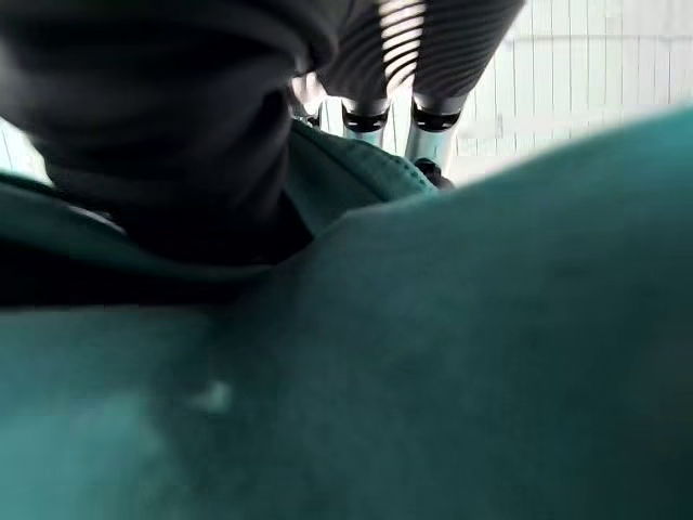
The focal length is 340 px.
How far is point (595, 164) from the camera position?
0.070 m

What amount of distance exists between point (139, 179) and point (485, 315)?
86 mm

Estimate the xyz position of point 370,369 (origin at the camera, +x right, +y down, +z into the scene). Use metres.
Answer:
(0.008, 0.019, 0.068)

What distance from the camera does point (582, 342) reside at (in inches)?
2.82

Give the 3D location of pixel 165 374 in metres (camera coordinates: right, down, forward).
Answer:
(-0.036, 0.021, 0.075)

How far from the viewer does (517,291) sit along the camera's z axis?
7.7 centimetres

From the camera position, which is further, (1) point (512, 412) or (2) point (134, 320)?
(2) point (134, 320)

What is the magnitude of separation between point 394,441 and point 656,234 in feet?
0.209

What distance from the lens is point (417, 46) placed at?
0.555ft

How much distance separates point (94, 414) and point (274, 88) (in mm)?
77

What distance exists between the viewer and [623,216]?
0.067 metres

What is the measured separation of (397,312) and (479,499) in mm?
35

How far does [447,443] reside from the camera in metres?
0.062

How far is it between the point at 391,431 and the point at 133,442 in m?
0.051

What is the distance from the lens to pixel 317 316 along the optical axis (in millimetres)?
77

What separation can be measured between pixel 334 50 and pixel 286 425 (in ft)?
0.253

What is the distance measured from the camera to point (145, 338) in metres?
0.080

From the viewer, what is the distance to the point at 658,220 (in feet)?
0.213

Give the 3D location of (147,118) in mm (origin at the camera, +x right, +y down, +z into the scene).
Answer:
(-35, -30, 66)
